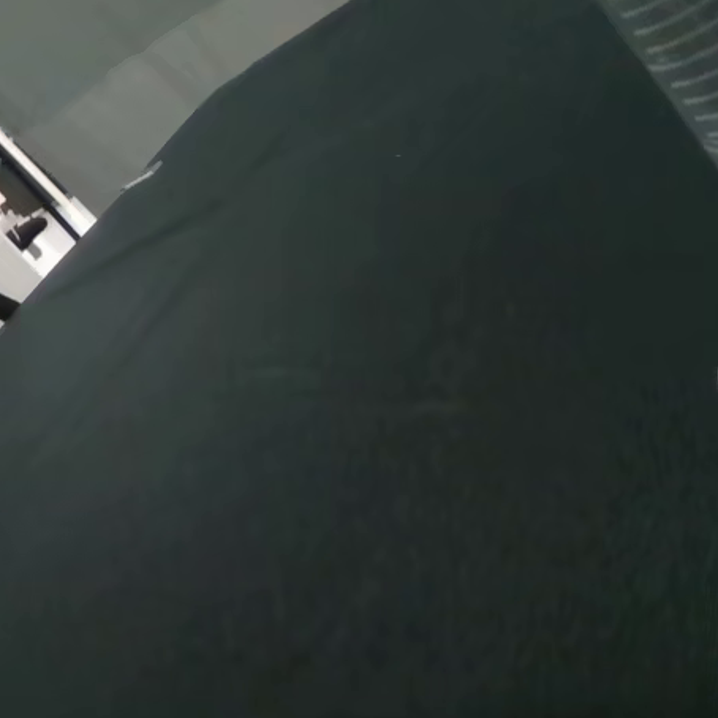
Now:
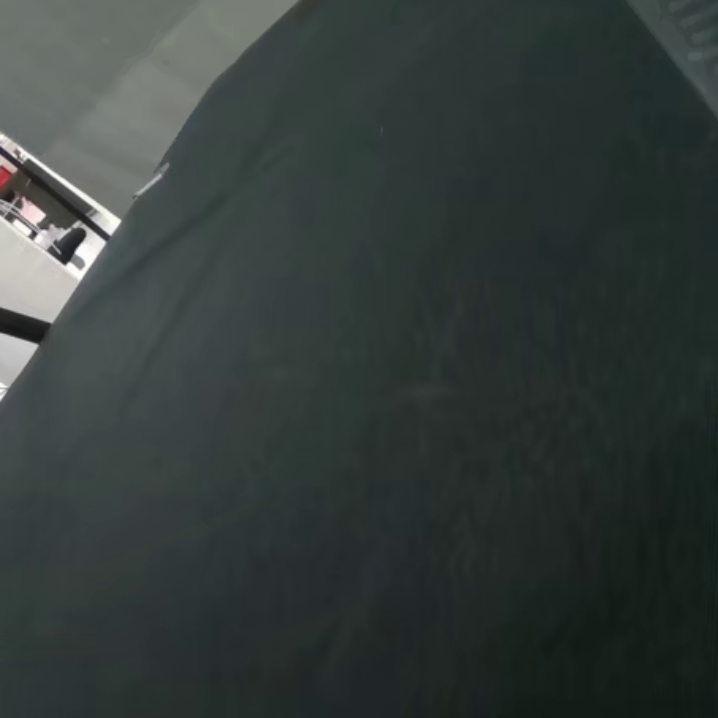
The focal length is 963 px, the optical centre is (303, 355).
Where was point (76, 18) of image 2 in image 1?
[75, 7]
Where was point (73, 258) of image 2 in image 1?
[30, 246]
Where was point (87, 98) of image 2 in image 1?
[74, 88]
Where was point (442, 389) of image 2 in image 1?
[455, 414]
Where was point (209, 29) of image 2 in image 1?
[207, 39]
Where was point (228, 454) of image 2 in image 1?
[213, 454]
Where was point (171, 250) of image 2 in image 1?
[159, 246]
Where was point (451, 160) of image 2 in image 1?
[473, 192]
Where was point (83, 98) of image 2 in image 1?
[69, 87]
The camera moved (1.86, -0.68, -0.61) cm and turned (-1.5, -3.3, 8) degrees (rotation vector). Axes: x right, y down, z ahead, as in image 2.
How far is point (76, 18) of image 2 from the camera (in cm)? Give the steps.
Match in image 1: (75, 7)
Lens distortion: small
Corrected for the turn = (75, 7) rotated by (1.5, 3.3, -8) degrees = (83, 14)
Disparity in x = 83 − 76 = 7 px, too small to triangulate
Estimated depth ≈ 212.4 cm
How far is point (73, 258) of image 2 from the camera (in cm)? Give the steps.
Match in image 1: (30, 246)
Lens distortion: small
Corrected for the turn = (30, 246) rotated by (1.5, 3.3, -8) degrees = (74, 257)
Disparity in x = 74 − 73 = 1 px, too small to triangulate
Estimated depth ≈ 359.6 cm
